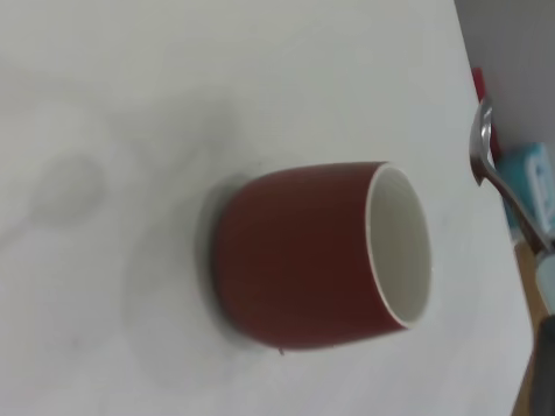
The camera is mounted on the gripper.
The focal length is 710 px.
Prompt: For a two-finger grasp, how wide is the red cup?
Response: 11.1cm

Prompt: Tell me the distance from the viewpoint to the red cup.
Response: 31.1cm

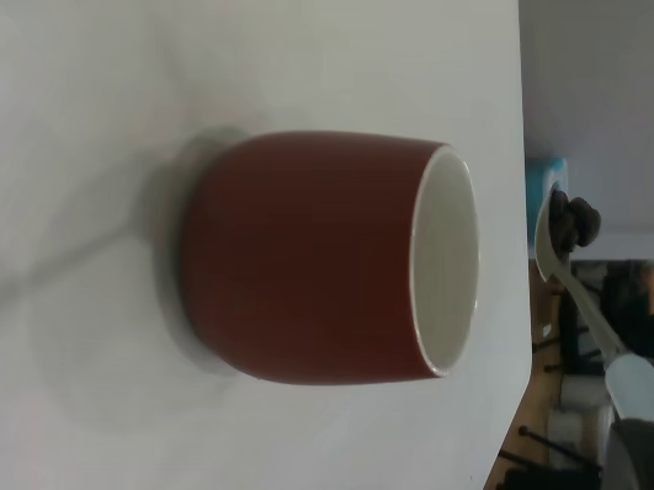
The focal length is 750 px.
Prompt: Tell me the distance from the viewpoint to the red cup.
Response: 22.9cm

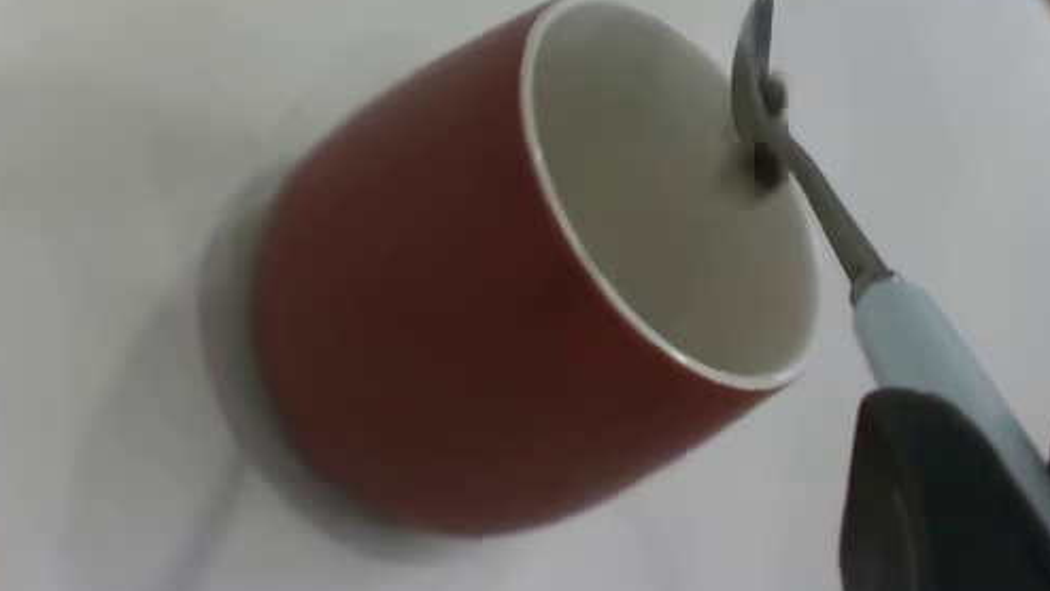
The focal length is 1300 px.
Prompt: Tell me the distance from the viewpoint to the red cup.
Response: 20.8cm

